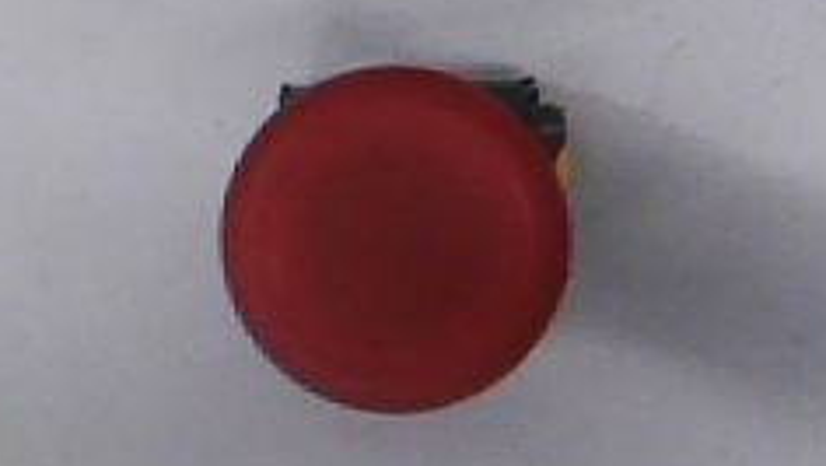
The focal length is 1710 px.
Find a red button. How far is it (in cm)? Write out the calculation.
Pixel: (397, 233)
Edge pixels: (273, 118), (516, 361)
Apparent size = √((516 - 273)² + (361 - 118)²) = 344 px
Real size ≈ 3.8 cm
Depth = focal length × real size / apparent size = 1710 × 3.8 / 344 = 18.9 cm
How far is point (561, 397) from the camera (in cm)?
26.5
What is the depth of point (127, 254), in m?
0.264
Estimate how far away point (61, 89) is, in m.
0.262
